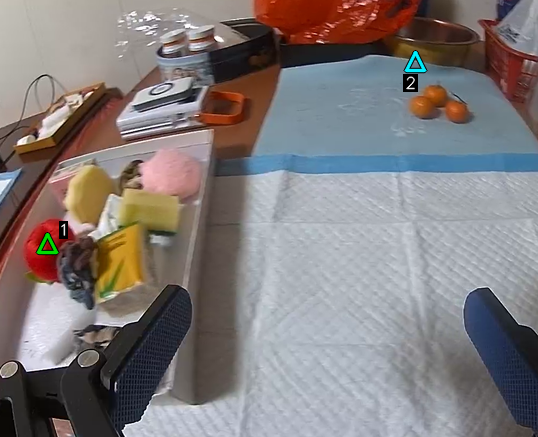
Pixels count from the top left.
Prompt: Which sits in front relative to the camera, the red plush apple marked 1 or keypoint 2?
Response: red plush apple marked 1

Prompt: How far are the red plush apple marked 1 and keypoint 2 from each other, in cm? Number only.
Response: 60.1

